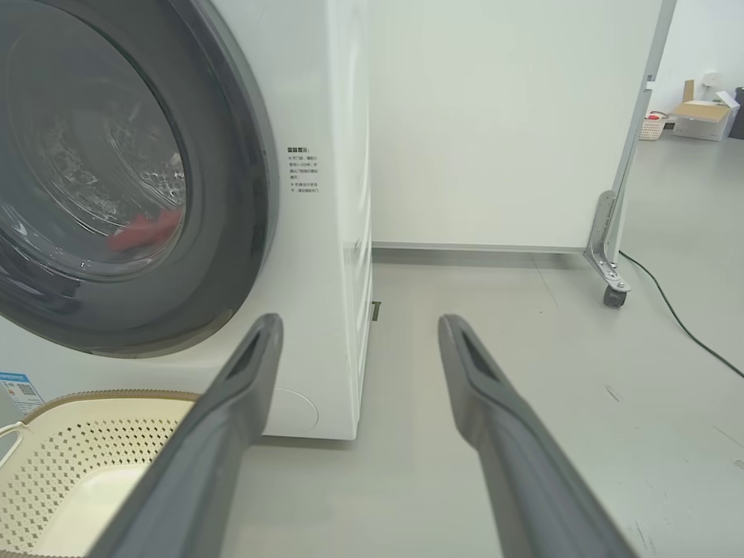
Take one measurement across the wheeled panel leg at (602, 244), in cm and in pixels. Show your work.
Physical size ≈ 24.6 cm
Edge pixels: (597, 204), (611, 306)
Size in pixels = √((611 − 597)² + (306 − 204)²) = 103 px
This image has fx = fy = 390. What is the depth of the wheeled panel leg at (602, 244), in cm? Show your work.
Depth = focal length × physical size ÷ size in pixels = 390 × 24.6 ÷ 103 = 93.1 cm
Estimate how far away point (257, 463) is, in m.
0.59
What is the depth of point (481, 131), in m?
0.85
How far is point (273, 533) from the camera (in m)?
0.49
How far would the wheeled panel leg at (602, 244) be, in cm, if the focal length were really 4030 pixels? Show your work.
Depth = focal length × physical size ÷ size in pixels = 4030 × 24.6 ÷ 103 = 962.5 cm
